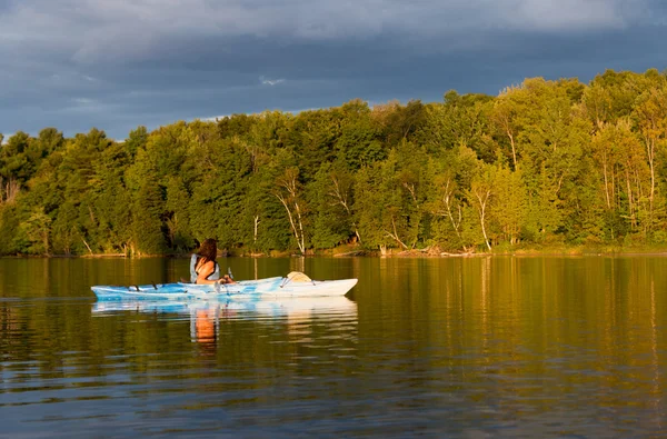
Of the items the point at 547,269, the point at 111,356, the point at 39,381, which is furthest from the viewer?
the point at 547,269

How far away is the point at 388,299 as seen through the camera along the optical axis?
33500 millimetres

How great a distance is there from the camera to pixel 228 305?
32.5m

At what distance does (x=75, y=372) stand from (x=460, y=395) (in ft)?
25.0

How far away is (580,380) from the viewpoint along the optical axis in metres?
15.5

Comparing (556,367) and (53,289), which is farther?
(53,289)

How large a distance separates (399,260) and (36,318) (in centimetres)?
5243

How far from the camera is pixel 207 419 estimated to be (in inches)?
510

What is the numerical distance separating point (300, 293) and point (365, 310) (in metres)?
5.37

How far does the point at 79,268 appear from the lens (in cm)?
7175

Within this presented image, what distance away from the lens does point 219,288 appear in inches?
1280

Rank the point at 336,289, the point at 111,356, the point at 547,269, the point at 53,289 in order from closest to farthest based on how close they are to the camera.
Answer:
the point at 111,356
the point at 336,289
the point at 53,289
the point at 547,269

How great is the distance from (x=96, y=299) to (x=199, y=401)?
908 inches

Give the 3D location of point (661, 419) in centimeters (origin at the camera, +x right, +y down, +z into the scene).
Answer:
(466, 284, 1249)

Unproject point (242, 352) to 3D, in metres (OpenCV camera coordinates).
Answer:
(-2.01, 2.96, 19.52)

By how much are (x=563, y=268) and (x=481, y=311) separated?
93.2 feet

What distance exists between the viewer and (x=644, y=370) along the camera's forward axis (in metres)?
16.4

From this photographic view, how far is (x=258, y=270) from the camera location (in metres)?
63.9

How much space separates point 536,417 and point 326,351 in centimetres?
728

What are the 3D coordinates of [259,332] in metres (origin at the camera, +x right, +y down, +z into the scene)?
(-1.96, 3.01, 23.38)

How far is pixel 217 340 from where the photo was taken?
2184 cm

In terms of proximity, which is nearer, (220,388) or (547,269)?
(220,388)
